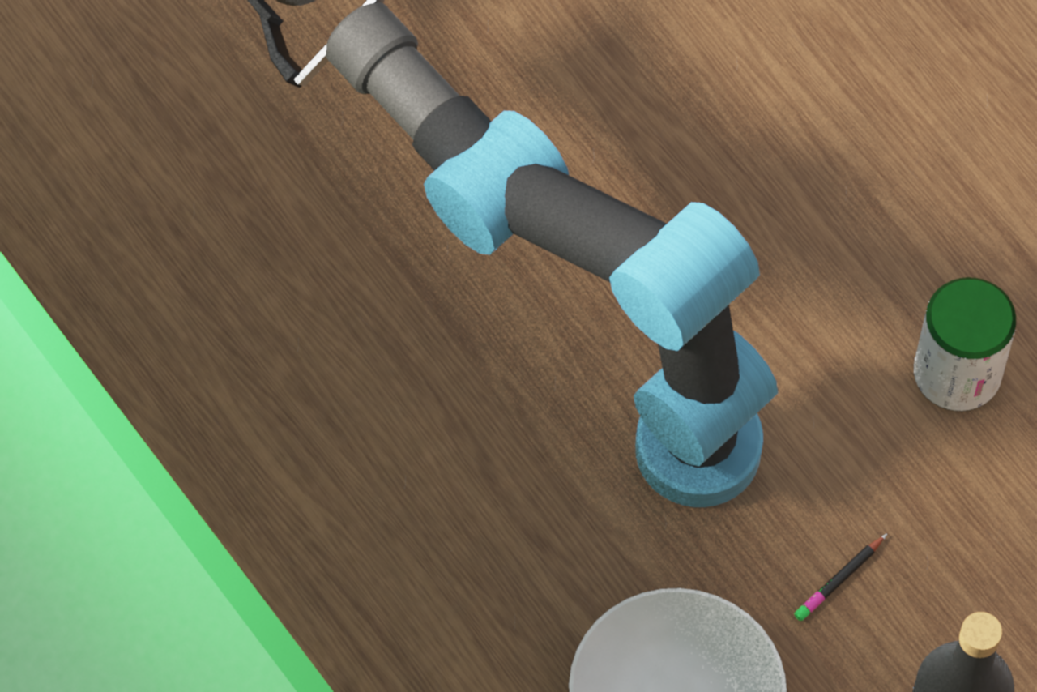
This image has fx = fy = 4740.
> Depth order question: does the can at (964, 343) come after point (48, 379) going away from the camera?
yes
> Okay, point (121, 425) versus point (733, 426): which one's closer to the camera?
point (121, 425)
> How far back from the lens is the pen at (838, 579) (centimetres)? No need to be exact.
387 cm or so.
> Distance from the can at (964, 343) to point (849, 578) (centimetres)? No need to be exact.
I get 21 cm.
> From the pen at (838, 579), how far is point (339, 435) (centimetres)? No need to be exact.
Estimated: 43 cm.
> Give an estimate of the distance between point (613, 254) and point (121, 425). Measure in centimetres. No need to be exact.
My estimate is 55 cm.
